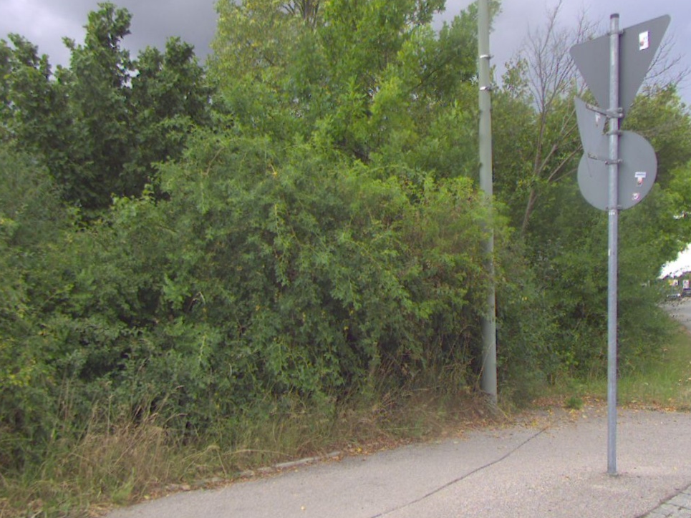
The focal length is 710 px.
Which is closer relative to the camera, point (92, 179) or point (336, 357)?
point (336, 357)

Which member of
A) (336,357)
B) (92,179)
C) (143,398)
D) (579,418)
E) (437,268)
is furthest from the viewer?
(92,179)

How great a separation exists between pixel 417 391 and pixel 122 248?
11.5ft

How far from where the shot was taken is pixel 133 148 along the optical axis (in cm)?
962

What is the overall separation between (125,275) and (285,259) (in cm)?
138

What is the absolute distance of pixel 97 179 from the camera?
9.93 meters

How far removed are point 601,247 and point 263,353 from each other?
7498mm

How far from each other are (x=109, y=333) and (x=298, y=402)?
5.64ft

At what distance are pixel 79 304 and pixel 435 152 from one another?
181 inches

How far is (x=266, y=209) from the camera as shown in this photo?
6315mm

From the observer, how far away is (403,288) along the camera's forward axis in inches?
238

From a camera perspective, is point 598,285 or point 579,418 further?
point 598,285

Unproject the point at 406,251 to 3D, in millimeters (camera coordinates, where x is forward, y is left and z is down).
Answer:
(7373, -617, -72)

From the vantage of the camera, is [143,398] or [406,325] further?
[406,325]

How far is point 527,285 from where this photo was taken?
928 cm

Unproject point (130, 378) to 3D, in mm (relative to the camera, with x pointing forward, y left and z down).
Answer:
(5460, 1695, 904)

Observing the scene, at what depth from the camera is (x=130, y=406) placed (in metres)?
5.66

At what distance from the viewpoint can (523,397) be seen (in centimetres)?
890

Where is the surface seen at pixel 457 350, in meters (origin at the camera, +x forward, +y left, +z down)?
(8.44, -1.31, 1.03)

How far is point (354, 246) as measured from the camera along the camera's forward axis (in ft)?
21.0

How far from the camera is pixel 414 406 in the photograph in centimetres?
721

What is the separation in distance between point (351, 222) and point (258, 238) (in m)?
1.31

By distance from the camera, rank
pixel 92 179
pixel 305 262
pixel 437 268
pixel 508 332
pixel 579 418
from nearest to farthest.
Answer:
pixel 305 262 → pixel 437 268 → pixel 579 418 → pixel 508 332 → pixel 92 179
